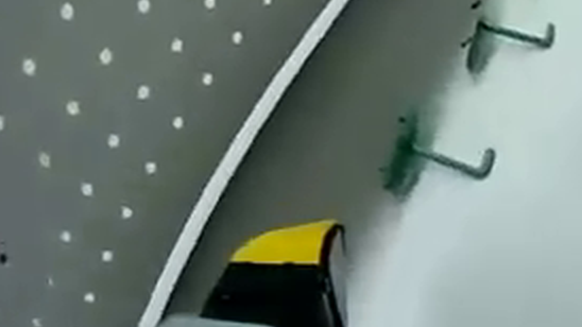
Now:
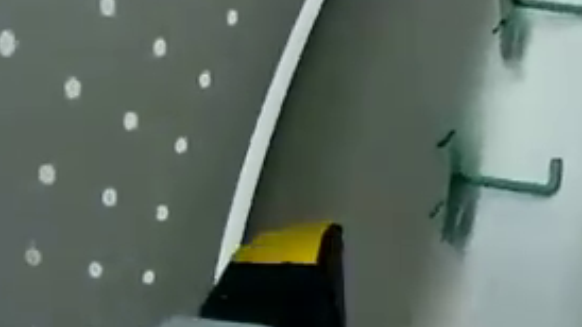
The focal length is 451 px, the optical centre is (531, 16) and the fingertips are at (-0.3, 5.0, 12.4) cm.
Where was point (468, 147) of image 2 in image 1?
[424, 128]
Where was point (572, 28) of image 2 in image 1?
[531, 53]
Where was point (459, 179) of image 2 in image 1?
[411, 150]
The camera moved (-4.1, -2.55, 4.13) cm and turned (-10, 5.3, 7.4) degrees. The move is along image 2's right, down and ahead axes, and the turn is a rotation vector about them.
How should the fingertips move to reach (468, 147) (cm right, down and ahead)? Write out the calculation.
Match in image 1: (424, 128)
Lens distortion: small
With the camera's turn undone = (424, 128) rotated by (10, -5.3, -7.4) degrees = (393, 64)
Disparity in y = 64 − 147 = -83 px
Pixels from centre = 64 − 16 = 48 px
Depth = (focal length × move down − pixels from centre × move ahead) / disparity = (451 × (-2.55) − 48 × 4.13) / (-83) = (-1150.05 − 198.24) / (-83) = -1348.29 / (-83) = 16.2 cm
Right of the camera ≈ -2.4 cm
Down from the camera ≈ 4.9 cm
From the fingertips = (right, down, depth) − fingertips = (-2.4, 4.9, 16.2) − (-0.3, 5.0, 12.4) = (-2.1, -0.1, 3.8) cm
Between the fingers? no
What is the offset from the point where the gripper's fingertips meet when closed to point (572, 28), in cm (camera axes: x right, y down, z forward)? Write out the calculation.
Match in image 1: (531, 53)
Lens distortion: small
With the camera's turn undone = (531, 53) rotated by (10, -5.3, -7.4) degrees = (489, -23)
Disparity in x = 489 − 572 = -83 px
Pixels from centre = 489 − 531 = -42 px
Depth = (focal length × move right − pixels from centre × move ahead) / disparity = (451 × (-4.1) − (-42) × 4.13) / (-83) = (-1849.1 − (-173.46)) / (-83) = -1675.64 / (-83) = 20.2 cm
Right of the camera = (x − centre x) × depth / focal length = (572 − 531) × 20.2 / 451 = 1.8 cm
Down from the camera = (y − centre y) × depth / focal length = (28 − 16) × 20.2 / 451 = 0.5 cm
From the fingertips = (right, down, depth) − fingertips = (1.8, 0.5, 20.2) − (-0.3, 5.0, 12.4) = (2.1, -4.5, 7.8) cm
Between the fingers? no
